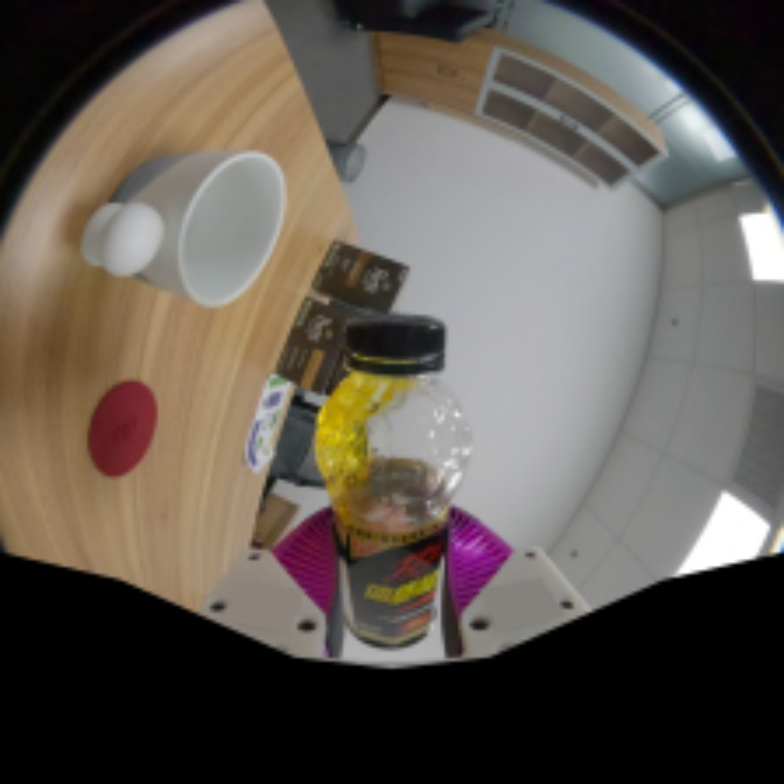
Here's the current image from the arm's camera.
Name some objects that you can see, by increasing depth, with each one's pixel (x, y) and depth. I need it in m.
black cardboard box: [348, 274], 0.507 m
black cardboard box: [313, 351], 0.512 m
black office chair: [295, 453], 1.284 m
brown cardboard box: [278, 512], 1.391 m

